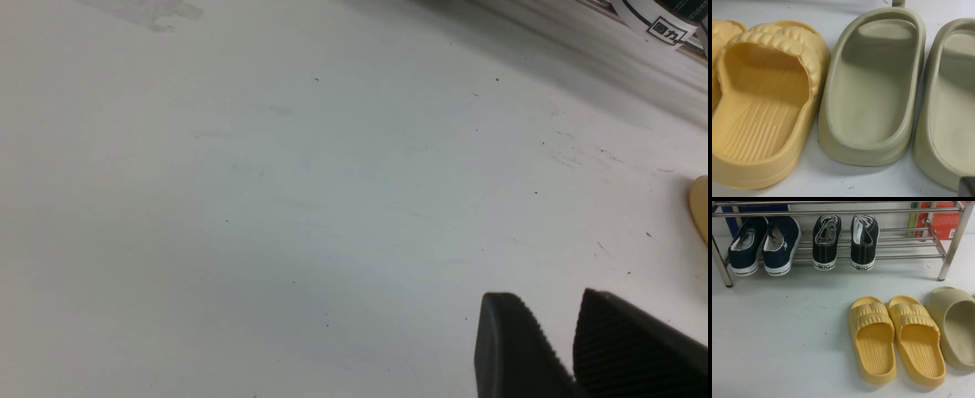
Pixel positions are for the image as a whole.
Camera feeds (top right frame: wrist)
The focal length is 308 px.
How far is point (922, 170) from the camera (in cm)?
25.9
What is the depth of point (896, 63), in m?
0.342
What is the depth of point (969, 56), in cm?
32.6
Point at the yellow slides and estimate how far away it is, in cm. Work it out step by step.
Position in the image: (758, 111)
Edge pixels: (722, 94), (813, 117)
Size in the image = √((813 - 722)² + (117 - 94)²) = 94 px
True size ≈ 9.3 cm
Distance from the camera = focal length · true size / size in the image = 308 · 9.3 / 94 = 30.5 cm
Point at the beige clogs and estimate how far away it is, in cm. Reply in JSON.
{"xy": [972, 101], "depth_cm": 30.4}
